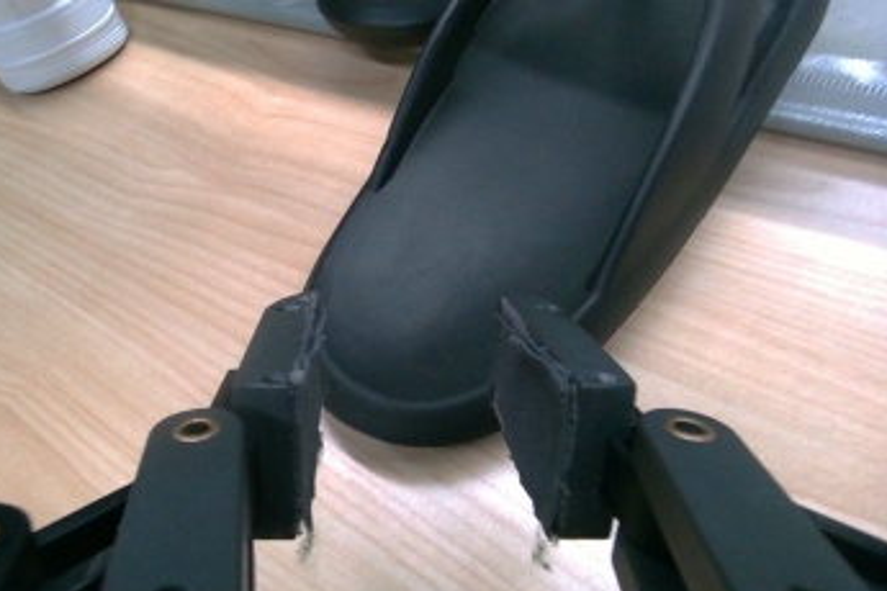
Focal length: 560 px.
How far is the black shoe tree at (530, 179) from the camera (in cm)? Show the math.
True span: about 9.9 cm
Edge pixels: (403, 103), (668, 261)
Span in the image = sqrt((668 - 403)^2 + (261 - 103)^2) = 309 px
Depth = focal length * true span / span in the image = 560 * 9.9 / 309 = 17.9 cm
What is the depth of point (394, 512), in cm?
15.7
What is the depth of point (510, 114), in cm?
19.3
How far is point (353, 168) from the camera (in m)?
0.237
